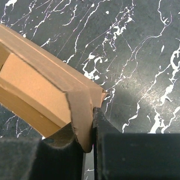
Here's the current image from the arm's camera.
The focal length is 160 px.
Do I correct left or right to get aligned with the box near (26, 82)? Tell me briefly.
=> left
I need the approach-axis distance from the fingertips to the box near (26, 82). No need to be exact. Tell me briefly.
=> The box near (26, 82) is 0.10 meters ahead.
